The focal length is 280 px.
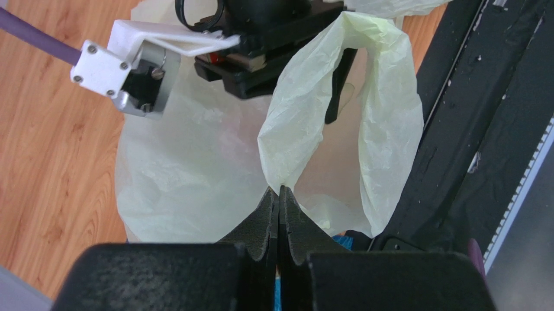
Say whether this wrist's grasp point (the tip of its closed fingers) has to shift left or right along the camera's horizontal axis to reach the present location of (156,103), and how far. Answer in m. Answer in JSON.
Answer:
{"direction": "left", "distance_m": 0.071}

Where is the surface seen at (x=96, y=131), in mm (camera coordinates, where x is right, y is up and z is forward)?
(-305, 44, 461)

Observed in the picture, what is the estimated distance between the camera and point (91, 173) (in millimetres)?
462

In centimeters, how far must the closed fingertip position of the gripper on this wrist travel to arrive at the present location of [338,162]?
24.1

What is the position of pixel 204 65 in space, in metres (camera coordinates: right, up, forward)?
(-0.052, 0.063, 0.191)

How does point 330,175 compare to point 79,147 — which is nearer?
point 330,175

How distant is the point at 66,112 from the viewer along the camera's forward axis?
47.6 cm

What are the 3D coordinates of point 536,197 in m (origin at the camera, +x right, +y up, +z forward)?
(0.298, -0.046, 0.323)

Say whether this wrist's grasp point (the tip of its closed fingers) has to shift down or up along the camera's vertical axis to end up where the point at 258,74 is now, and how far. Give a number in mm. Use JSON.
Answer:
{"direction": "up", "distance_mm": 70}

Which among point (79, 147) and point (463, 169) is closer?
point (463, 169)

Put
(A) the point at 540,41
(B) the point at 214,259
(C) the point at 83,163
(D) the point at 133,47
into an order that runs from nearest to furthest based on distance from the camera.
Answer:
(B) the point at 214,259 → (D) the point at 133,47 → (A) the point at 540,41 → (C) the point at 83,163

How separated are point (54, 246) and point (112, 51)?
0.485 metres

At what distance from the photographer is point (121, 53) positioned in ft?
0.490

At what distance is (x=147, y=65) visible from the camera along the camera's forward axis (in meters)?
0.153

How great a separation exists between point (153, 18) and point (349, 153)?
36.4 cm

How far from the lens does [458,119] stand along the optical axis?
34.4cm

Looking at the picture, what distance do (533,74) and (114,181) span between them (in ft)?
1.957

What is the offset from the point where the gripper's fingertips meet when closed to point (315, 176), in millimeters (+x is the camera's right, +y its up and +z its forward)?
(48, -6, 234)

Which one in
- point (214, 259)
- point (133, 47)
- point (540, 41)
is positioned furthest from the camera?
point (540, 41)

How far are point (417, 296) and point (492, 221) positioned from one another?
389 mm

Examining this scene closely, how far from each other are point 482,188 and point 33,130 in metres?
0.703

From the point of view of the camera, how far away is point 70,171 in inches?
18.56

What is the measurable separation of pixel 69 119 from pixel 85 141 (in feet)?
0.172

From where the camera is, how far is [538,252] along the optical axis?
322mm

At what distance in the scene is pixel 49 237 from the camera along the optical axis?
1.568 ft

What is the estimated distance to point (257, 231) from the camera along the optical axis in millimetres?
87

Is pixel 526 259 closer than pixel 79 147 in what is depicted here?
Yes
